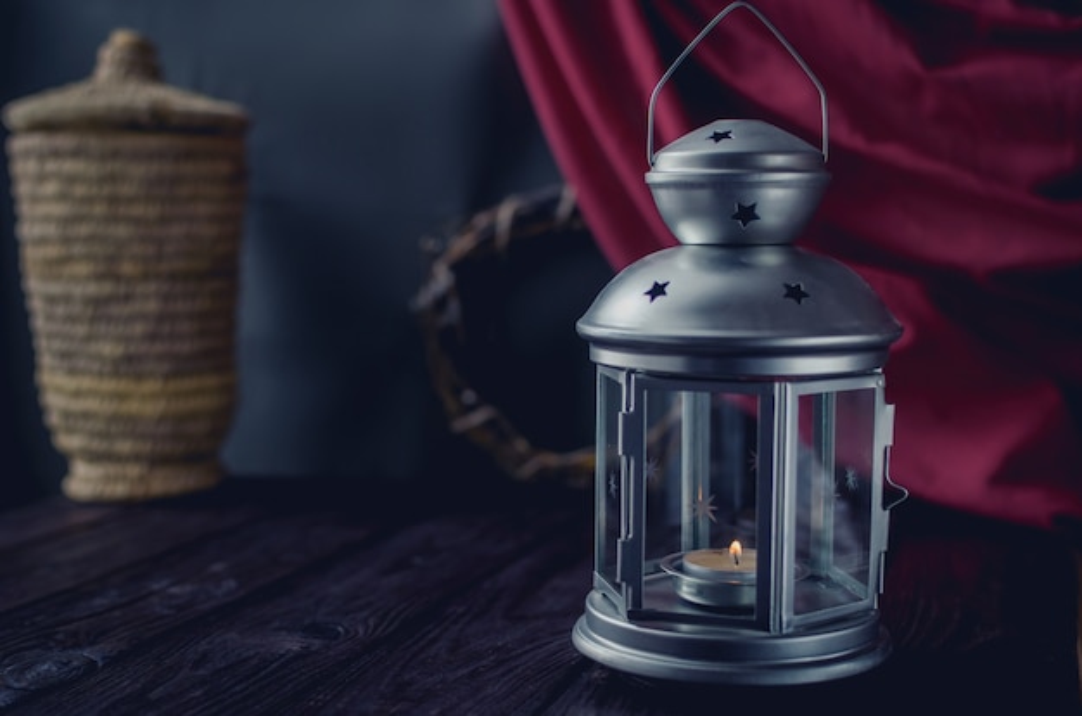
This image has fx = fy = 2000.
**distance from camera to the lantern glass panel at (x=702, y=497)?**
About 0.802 m.

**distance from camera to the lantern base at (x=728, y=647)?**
About 0.702 m.

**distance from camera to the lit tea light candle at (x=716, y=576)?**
About 0.738 m.

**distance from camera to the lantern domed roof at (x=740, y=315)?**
About 0.690 m.

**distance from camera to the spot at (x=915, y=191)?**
About 0.984 m.

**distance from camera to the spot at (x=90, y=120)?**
About 1.085 m.

